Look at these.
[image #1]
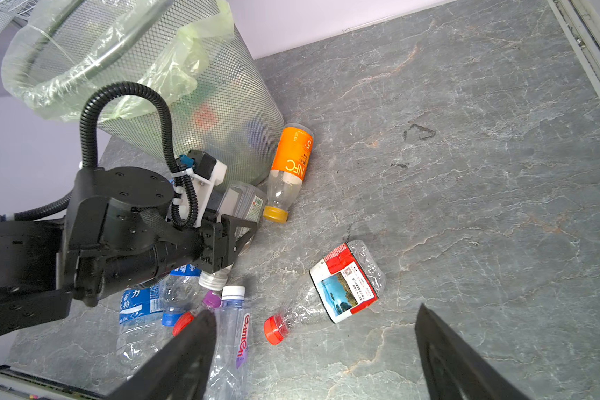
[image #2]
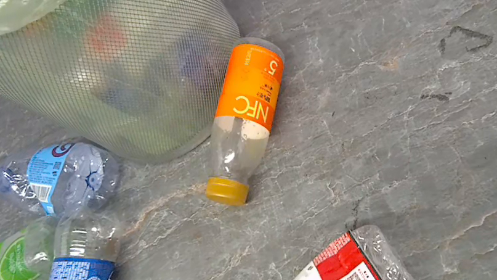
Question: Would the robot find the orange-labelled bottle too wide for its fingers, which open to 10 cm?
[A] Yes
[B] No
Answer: B

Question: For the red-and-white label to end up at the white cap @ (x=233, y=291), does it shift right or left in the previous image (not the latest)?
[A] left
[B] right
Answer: A

